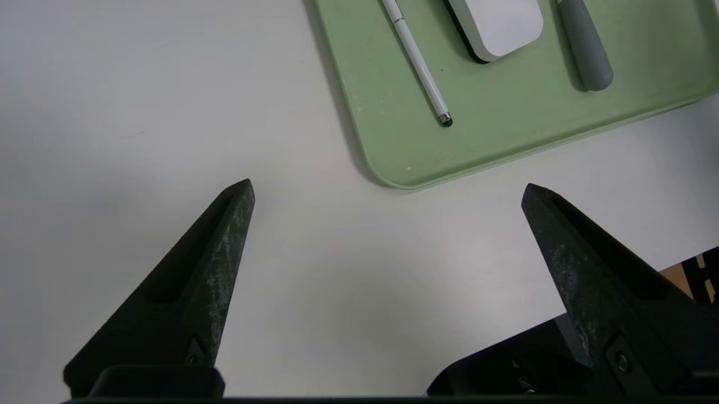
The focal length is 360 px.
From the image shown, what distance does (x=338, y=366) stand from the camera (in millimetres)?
267

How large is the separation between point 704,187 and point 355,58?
356mm

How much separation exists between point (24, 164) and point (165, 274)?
234 millimetres

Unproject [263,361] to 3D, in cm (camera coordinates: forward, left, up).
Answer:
(25.6, 6.8, -11.2)

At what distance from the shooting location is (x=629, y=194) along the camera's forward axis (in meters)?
0.33

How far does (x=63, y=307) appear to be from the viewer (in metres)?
0.23

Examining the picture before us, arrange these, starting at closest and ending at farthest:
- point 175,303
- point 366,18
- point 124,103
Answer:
point 175,303
point 124,103
point 366,18

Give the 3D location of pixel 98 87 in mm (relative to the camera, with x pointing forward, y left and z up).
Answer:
(244, 178, 80)

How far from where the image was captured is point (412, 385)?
27.7 cm

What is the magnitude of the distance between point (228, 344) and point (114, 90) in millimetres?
193

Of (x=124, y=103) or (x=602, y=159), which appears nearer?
(x=124, y=103)

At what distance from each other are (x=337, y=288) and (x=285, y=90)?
0.15 m

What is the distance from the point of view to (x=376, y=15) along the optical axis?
286mm

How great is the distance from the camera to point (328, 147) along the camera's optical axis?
0.901ft

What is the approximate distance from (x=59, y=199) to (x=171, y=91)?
10.2 centimetres

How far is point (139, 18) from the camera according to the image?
0.827ft

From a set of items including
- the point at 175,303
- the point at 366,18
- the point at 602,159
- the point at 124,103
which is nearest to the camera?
the point at 175,303

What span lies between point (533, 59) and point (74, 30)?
1.159 feet

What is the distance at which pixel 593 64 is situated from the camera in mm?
303

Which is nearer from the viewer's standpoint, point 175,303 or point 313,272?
point 175,303

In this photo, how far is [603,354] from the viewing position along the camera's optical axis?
3.28 inches

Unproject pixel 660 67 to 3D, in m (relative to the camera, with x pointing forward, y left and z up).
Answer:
(0.341, -0.288, 0.131)

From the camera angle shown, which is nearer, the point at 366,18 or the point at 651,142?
the point at 366,18
